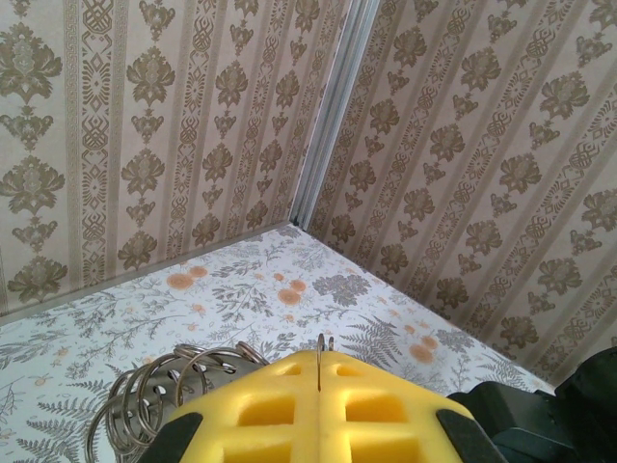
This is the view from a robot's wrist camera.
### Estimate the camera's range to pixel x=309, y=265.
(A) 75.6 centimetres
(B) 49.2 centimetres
A

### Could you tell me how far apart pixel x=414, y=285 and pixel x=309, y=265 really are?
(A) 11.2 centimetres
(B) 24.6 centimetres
B

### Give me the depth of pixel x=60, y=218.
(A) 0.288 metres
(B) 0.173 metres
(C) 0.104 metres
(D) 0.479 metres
D

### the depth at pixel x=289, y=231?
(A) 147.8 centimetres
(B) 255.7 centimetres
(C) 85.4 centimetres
C

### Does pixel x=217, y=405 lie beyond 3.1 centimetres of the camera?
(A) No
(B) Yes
B

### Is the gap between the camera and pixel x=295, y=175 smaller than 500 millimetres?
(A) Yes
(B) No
B

